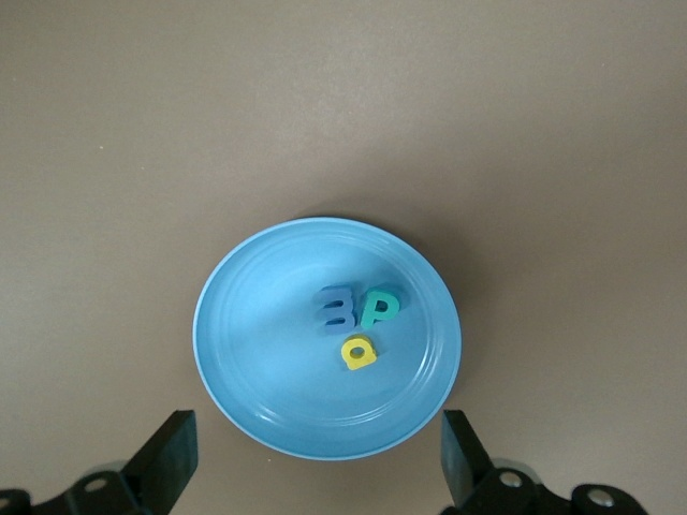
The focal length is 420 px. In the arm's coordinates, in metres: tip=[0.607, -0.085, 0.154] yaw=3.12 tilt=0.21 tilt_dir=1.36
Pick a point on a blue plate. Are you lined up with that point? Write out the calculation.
Blue plate: pixel (231, 366)
Spot straight below the gripper: (340, 286)
Error right in the picture: about -0.088 m
Error up in the picture: about -0.064 m
Picture right, in the arm's axes = (cos(yaw), sin(yaw)) = (cos(3.12), sin(3.12)) = (-1.000, 0.022)
Picture up, in the arm's axes = (-sin(yaw), cos(yaw)) = (-0.022, -1.000)
Move = error right * picture right + error up * picture up = -0.088 * (-1.000, 0.022) + (-0.064) * (-0.022, -1.000) = (0.089, 0.062) m
Goal = tip + move = (0.607, -0.085) + (0.089, 0.062) = (0.696, -0.023) m
Length of the move = sqrt(0.089^2 + 0.062^2) = 0.108 m
Lined up (within 0.02 m)? 0.108 >= 0.02, so no
